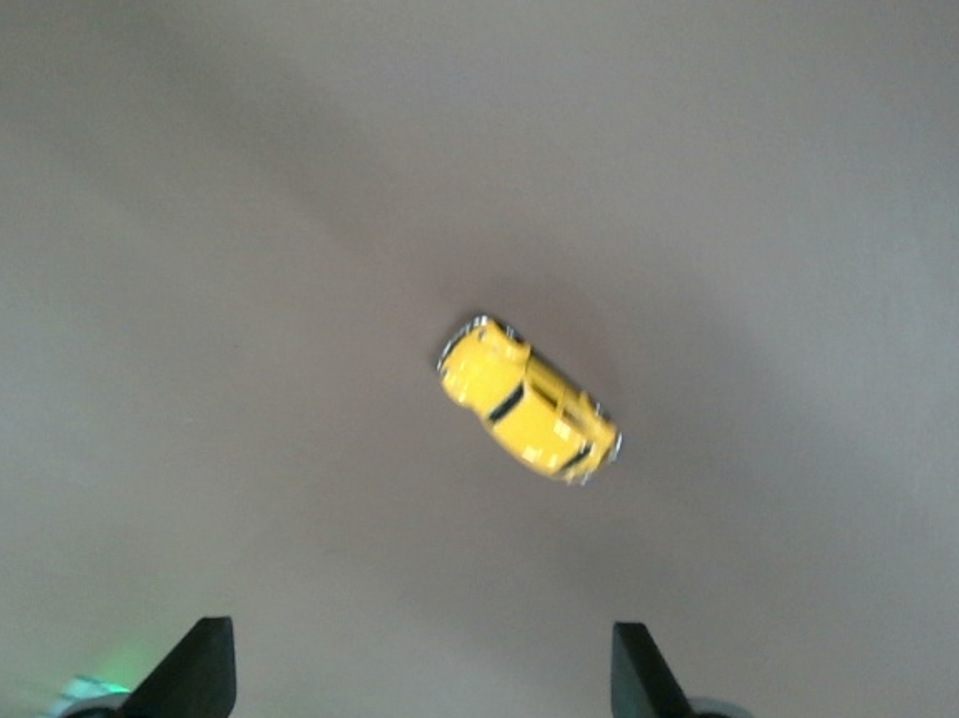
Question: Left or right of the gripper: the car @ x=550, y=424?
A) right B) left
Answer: A

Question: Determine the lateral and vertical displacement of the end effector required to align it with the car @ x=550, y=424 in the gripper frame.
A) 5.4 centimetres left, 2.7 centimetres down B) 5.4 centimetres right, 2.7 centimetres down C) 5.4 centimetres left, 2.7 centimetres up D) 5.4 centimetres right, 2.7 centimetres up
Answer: D

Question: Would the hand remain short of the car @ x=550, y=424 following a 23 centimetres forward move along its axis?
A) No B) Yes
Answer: A

